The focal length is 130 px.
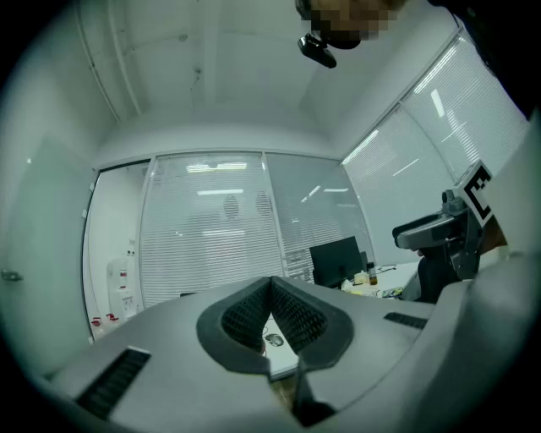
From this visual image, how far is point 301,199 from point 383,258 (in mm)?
1439

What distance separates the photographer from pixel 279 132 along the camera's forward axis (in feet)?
5.629

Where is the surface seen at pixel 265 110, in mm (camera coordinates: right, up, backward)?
(-87, 1819, -1830)

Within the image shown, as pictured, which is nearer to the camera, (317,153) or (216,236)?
(216,236)

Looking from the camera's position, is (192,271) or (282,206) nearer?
(192,271)

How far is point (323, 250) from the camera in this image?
1.189 meters

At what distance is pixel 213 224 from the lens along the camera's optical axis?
3.712ft

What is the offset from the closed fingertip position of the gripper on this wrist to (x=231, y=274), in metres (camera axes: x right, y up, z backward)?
(-0.359, -0.467, -0.932)

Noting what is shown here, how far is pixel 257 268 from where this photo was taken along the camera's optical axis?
1.117m

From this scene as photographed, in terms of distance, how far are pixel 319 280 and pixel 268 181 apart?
115.6 centimetres

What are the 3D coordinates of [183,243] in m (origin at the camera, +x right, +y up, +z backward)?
(-0.785, -0.256, -1.007)

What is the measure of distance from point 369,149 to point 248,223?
1.918 metres

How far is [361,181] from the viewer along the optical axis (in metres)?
1.630

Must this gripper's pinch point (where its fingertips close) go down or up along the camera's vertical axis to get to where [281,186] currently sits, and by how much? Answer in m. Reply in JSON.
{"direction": "up", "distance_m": 0.394}

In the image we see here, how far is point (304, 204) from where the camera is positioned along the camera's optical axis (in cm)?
145.9

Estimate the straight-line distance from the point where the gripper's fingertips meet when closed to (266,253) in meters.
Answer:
1.116

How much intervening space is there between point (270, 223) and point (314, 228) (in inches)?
20.23

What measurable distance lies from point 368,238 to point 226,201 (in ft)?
6.459

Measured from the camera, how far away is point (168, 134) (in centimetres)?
125.2

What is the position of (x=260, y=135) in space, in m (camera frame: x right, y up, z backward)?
(-0.141, 1.114, -1.600)

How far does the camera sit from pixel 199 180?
121.5 cm

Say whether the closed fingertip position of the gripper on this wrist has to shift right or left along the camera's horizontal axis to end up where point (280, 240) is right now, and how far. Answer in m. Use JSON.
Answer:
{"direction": "right", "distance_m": 0.084}

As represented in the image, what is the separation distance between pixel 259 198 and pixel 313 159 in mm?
1057

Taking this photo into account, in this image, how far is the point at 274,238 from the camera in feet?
4.094

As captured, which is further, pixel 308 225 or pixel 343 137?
pixel 343 137
